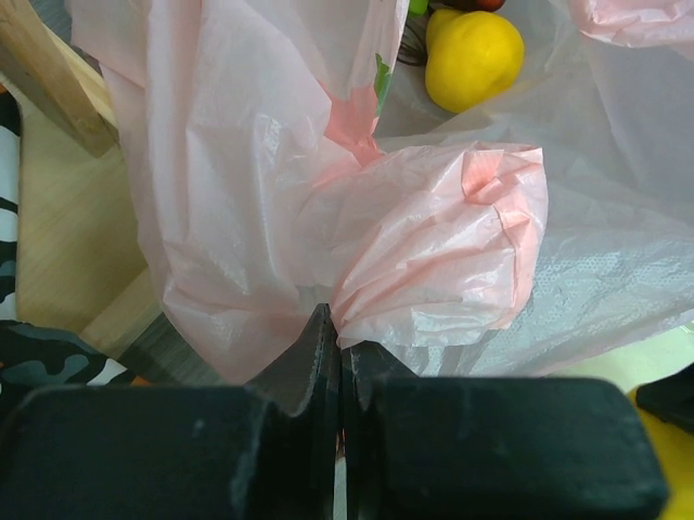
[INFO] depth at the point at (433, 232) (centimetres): 11.1
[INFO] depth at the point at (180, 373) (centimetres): 27.4
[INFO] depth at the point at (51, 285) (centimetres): 25.6
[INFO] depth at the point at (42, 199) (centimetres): 26.0
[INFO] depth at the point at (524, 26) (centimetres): 31.6
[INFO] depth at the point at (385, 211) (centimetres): 12.1
